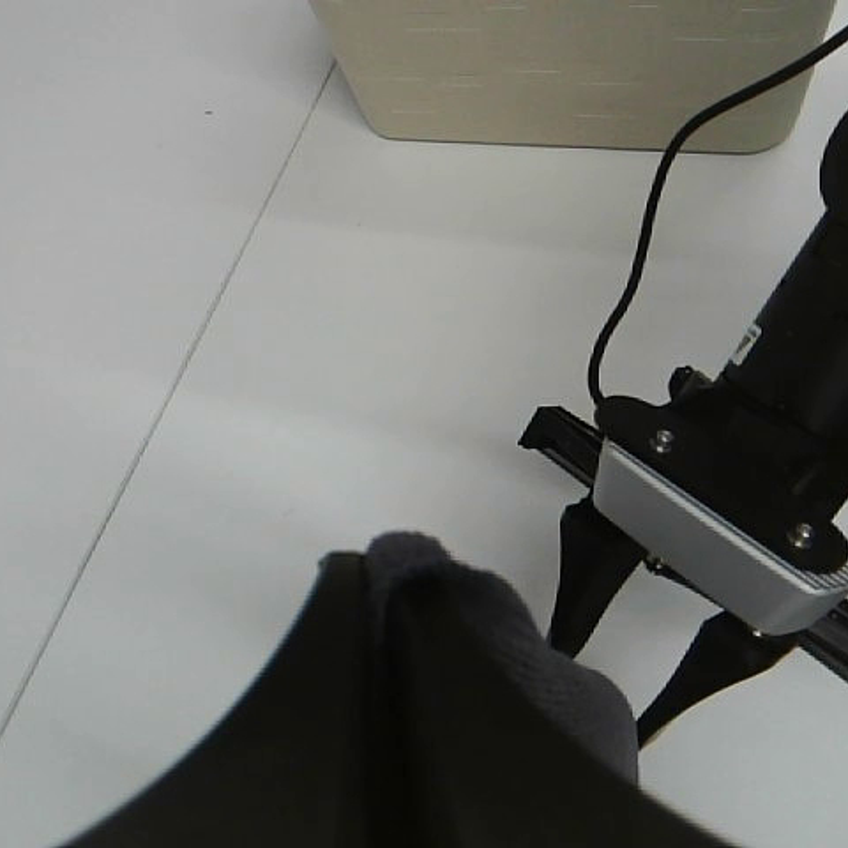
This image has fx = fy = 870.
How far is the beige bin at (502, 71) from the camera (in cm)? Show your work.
True span ≈ 27.6 cm
Edge pixels: (345, 74), (764, 74)
Span in pixels = 764 - 345 = 419 px
Distance from the camera = focal length · true span / span in pixels = 870 · 27.6 / 419 = 57.3 cm
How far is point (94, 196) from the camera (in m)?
0.756
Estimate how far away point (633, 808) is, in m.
0.063
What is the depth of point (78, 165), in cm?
78.0
